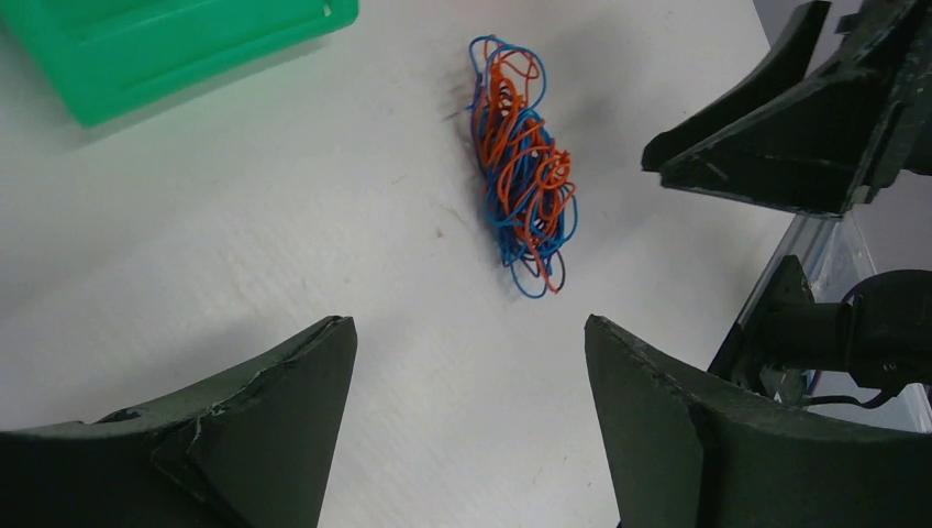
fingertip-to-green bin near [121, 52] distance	14.2 cm
